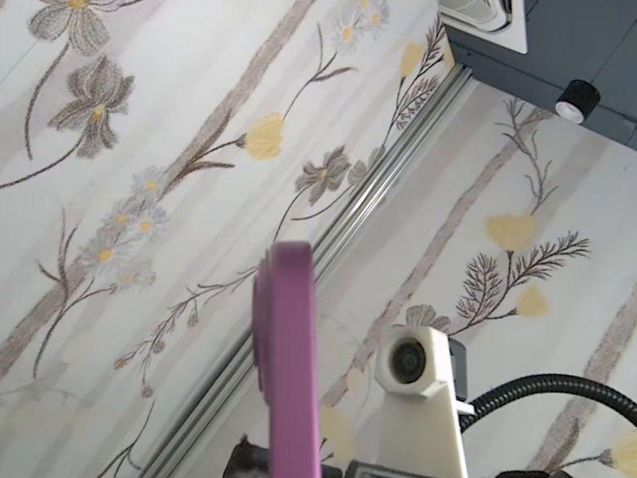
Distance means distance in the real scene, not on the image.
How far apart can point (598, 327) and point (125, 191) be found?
26.85 inches

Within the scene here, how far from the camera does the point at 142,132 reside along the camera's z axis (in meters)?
0.634

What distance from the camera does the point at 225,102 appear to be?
0.699 meters

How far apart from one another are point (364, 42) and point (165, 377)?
591 mm

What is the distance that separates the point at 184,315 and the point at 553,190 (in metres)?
0.626

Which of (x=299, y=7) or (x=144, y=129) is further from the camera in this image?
(x=299, y=7)

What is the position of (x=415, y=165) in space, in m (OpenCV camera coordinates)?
(0.179, -0.131, 1.026)

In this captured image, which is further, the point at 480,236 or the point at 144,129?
the point at 480,236

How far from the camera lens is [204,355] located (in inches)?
37.38

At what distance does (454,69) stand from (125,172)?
0.693 meters

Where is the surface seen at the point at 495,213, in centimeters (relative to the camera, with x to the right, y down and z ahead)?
(29.6, -4.3, 93.9)

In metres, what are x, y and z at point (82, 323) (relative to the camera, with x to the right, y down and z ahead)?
(-0.308, 0.100, 0.714)

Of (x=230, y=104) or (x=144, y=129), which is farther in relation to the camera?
(x=230, y=104)

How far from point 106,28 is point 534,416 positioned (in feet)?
2.400

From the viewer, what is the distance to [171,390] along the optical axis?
0.926 metres

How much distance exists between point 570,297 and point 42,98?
756 mm

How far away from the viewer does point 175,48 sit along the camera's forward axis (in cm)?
60.6

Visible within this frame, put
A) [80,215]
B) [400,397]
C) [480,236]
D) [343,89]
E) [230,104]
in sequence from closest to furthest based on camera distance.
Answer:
[400,397]
[80,215]
[230,104]
[343,89]
[480,236]

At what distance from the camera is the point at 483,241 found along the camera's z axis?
3.048 feet

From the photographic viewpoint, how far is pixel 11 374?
0.666 m

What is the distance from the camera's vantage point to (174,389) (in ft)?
3.044

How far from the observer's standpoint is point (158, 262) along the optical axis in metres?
0.759

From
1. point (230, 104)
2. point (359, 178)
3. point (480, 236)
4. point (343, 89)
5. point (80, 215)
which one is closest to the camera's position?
point (80, 215)
